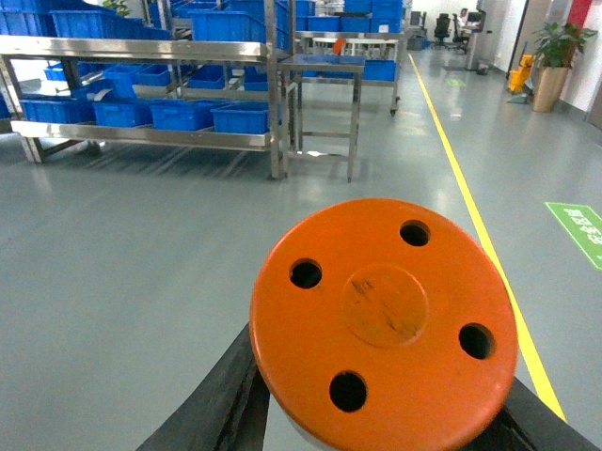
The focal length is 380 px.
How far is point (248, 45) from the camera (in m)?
2.124
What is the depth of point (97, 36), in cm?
225.1
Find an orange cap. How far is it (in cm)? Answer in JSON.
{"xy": [383, 328], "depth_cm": 6.4}
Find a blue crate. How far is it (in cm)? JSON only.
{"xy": [230, 121], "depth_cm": 241.4}
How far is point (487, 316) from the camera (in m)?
0.064
